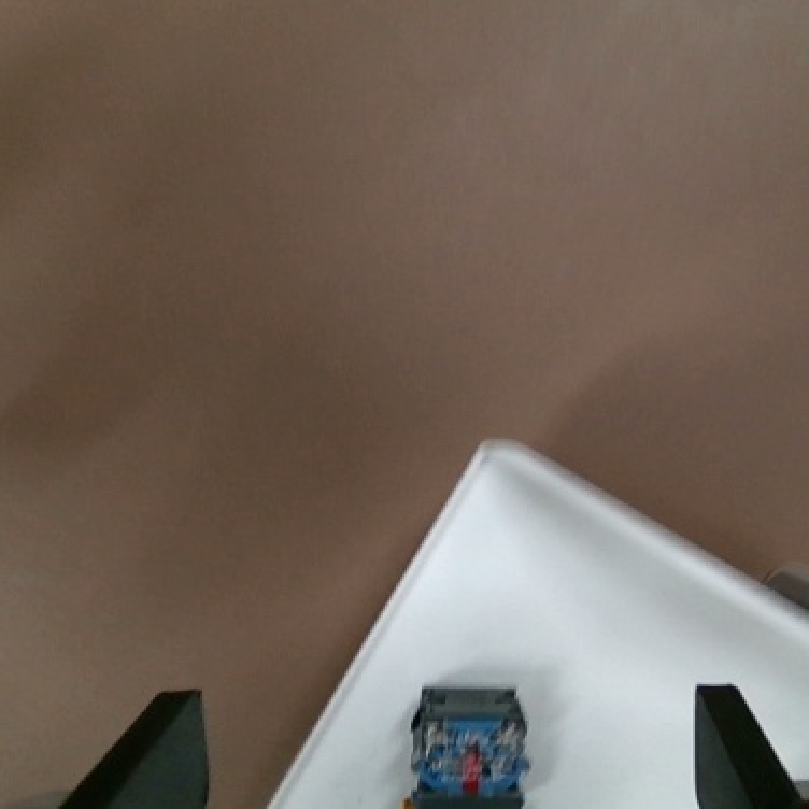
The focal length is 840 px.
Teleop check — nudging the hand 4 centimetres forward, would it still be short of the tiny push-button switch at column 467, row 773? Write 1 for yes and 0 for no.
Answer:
1
